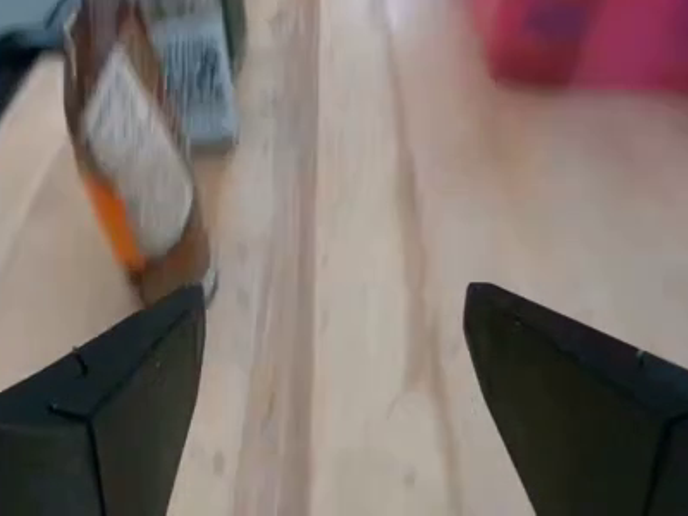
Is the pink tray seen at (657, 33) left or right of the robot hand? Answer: Should be right.
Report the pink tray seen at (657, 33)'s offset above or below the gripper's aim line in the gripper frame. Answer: 42mm up relative to the gripper axis.
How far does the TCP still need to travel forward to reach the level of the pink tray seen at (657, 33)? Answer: 184mm in the pointing direction.
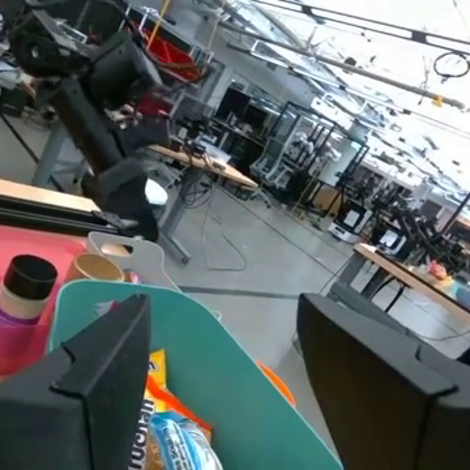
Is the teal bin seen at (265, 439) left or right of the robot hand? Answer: Should be right.
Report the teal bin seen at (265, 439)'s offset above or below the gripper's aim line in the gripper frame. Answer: 252mm down relative to the gripper axis.
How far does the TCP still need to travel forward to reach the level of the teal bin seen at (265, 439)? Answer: 199mm in the pointing direction.
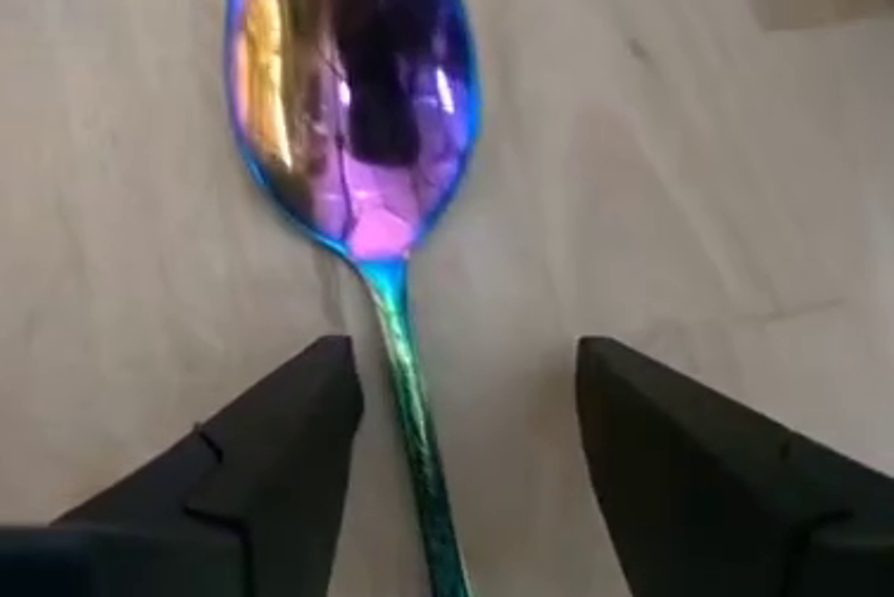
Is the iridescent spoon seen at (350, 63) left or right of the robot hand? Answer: Should be left.
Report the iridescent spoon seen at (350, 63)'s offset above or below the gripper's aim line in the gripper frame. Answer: 41mm up relative to the gripper axis.
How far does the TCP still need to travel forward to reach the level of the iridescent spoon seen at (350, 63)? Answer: 9mm in the pointing direction.
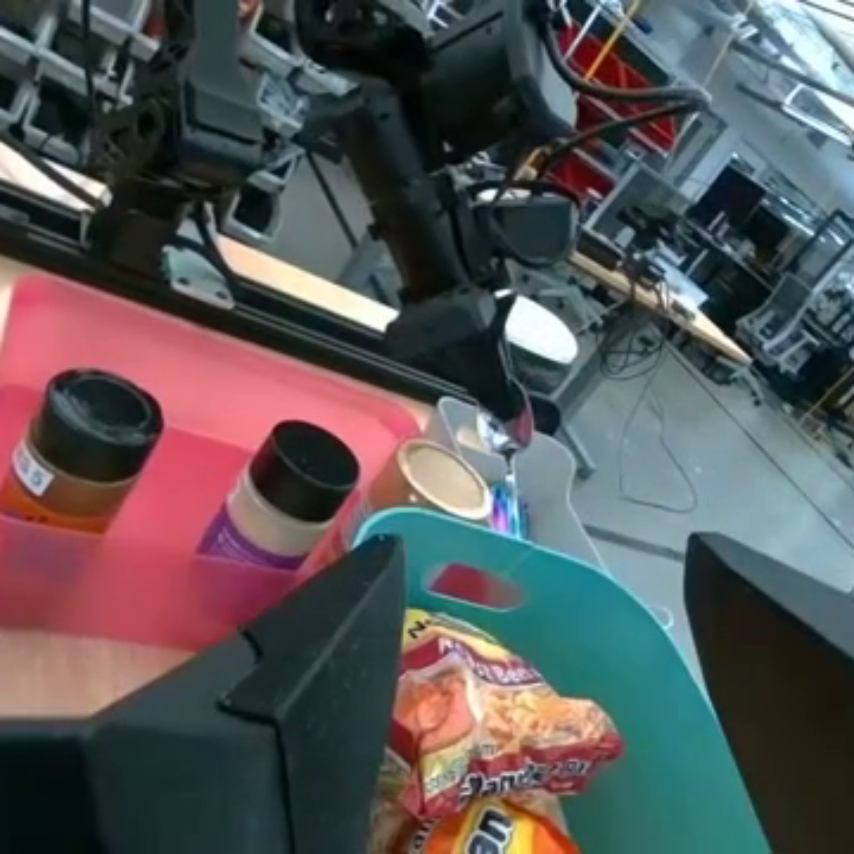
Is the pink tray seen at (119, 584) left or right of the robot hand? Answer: Should be left.
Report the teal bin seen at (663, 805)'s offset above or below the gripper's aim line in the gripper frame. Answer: 227mm down relative to the gripper axis.
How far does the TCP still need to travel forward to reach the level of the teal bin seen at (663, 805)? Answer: 170mm in the pointing direction.
